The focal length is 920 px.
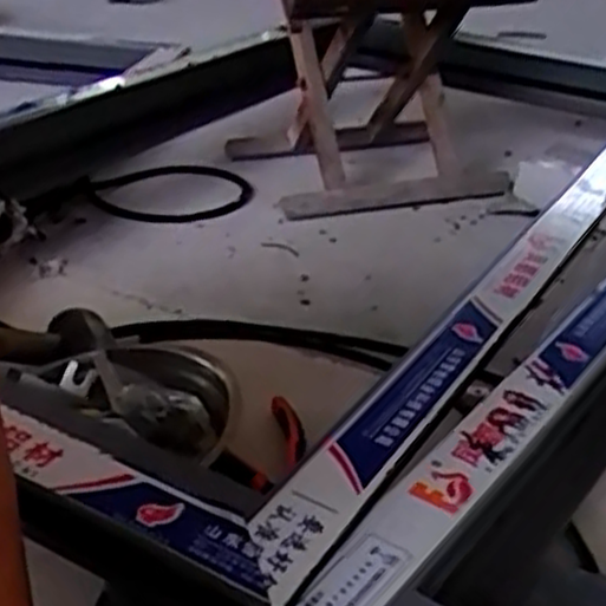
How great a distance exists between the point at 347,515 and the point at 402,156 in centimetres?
91.8

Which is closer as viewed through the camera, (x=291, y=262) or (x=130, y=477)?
(x=130, y=477)

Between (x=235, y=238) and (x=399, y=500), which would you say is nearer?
(x=399, y=500)

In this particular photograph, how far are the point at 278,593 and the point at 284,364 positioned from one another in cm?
43.0

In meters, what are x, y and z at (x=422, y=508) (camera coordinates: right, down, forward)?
(0.062, 0.106, 0.473)

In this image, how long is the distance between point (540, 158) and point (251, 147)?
1.273 ft

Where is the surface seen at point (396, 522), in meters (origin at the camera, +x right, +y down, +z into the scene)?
(0.046, 0.109, 0.455)

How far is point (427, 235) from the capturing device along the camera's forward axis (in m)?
1.133

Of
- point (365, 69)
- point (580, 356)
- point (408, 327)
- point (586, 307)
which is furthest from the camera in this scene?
point (365, 69)

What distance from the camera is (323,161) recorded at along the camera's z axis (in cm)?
117.3

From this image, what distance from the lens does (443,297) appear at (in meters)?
1.000

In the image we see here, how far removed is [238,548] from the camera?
0.414 meters

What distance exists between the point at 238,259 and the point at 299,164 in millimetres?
213

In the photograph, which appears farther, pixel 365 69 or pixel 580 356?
pixel 365 69

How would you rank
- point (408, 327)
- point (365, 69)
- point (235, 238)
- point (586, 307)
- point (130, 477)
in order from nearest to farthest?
point (130, 477) → point (586, 307) → point (408, 327) → point (235, 238) → point (365, 69)

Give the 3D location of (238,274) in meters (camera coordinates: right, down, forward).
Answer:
(-0.072, -0.031, 1.020)

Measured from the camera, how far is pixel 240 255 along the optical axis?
1.056m

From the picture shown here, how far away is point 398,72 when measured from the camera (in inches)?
51.46

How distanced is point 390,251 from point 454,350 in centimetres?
51.1

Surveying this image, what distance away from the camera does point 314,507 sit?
44.4 cm

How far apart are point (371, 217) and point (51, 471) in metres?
0.744

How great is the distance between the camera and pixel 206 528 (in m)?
0.422

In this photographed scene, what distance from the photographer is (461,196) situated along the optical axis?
1.213 metres
